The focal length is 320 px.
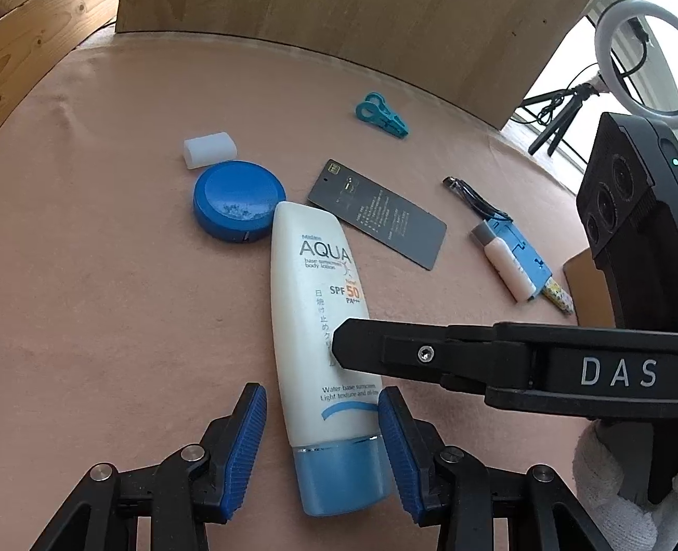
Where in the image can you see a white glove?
[625,535]

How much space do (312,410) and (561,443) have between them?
0.768 feet

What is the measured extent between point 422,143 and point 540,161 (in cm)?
35.7

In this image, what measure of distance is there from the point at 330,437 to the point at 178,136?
195mm

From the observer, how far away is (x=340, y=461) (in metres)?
0.105

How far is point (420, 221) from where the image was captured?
0.223 meters

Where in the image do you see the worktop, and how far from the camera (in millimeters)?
(87, 265), 120 millimeters

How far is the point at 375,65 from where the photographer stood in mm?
337

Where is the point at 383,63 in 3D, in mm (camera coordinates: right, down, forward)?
(59, -267, 335)

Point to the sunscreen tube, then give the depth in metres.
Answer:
(315, 317), 0.126 metres

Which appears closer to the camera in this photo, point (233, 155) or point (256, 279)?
point (256, 279)

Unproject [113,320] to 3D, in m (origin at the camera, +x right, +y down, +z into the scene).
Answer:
(-0.100, 0.018, 0.116)

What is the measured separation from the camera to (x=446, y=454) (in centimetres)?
7.1

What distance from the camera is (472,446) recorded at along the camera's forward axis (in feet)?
0.525

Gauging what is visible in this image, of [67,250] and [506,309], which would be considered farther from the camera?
[506,309]

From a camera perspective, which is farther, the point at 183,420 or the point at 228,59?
the point at 228,59

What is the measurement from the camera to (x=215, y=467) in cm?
6.8

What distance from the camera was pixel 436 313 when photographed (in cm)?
19.2

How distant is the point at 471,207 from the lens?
266 millimetres

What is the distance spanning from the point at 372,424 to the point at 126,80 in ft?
0.978
